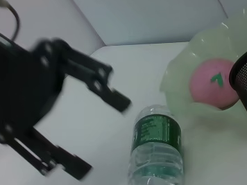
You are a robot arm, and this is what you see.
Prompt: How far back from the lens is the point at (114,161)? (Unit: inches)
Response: 22.8 in

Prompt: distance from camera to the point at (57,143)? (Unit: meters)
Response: 0.725 m

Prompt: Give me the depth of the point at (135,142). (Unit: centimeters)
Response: 47.5 cm

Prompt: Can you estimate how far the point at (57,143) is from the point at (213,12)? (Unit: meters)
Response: 0.340 m

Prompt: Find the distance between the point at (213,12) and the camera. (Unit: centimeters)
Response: 67.3 cm

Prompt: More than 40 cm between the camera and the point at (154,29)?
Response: yes

